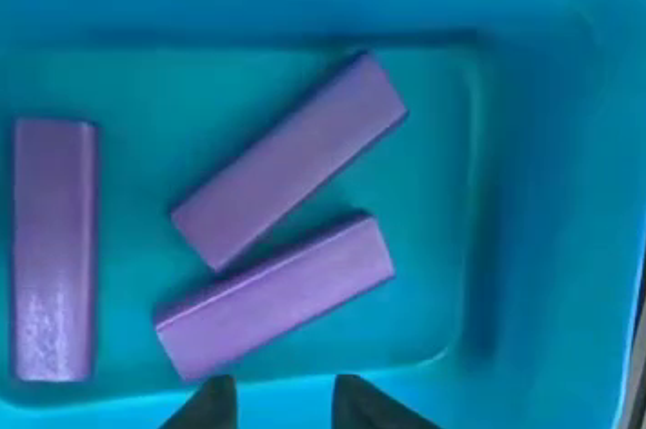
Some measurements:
To lose sight of the blue tray near column 504, row 184 as quickly as possible by panning, which way should the camera go, right or left? Left
Could the gripper sweep through the whole right half of the photo and hit the dark purple block near column 55, row 144? No
